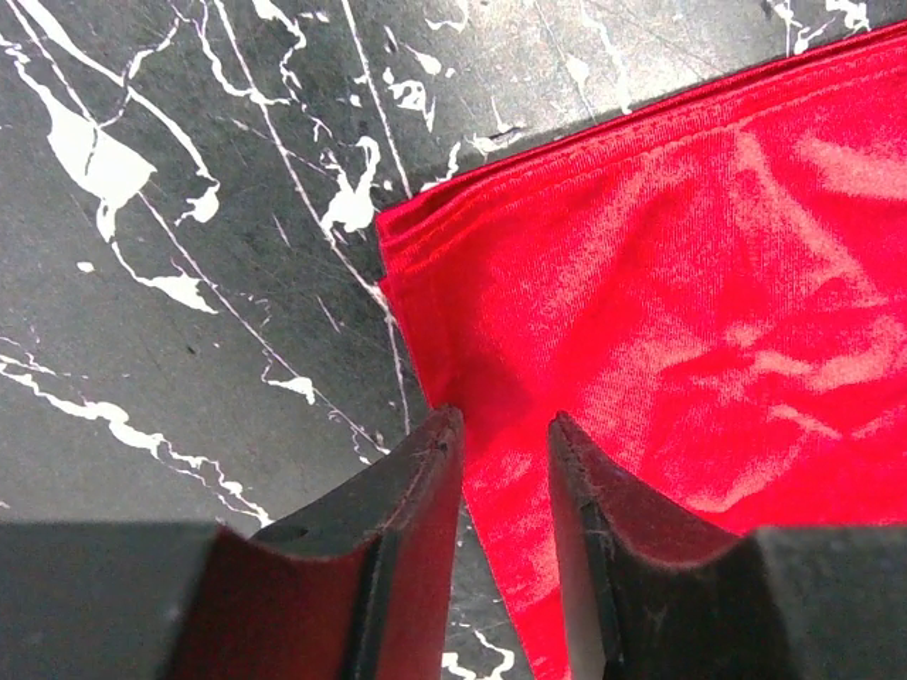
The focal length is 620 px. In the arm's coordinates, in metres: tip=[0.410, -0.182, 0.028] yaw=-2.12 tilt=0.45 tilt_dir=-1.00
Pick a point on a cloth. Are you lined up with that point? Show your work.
Cloth: pixel (787, 275)
Going straight down, the gripper lands at: (495, 400)
Error right in the picture ≈ 0.078 m
Error up in the picture ≈ 0.028 m
Picture right, in the arm's axes = (cos(yaw), sin(yaw)) = (cos(-2.12), sin(-2.12)) = (-0.522, -0.853)
Picture up, in the arm's axes = (-sin(yaw), cos(yaw)) = (0.853, -0.522)
Move = error right × picture right + error up × picture up = 0.078 × (-0.522, -0.853) + 0.028 × (0.853, -0.522) = (-0.017, -0.081) m
New position = tip + move = (0.410, -0.182) + (-0.017, -0.081) = (0.393, -0.263) m
Length of the move = √((-0.017)² + (-0.081)²) = 0.083 m
Lined up (within 0.02 m)? 0.083 ≥ 0.02, so no
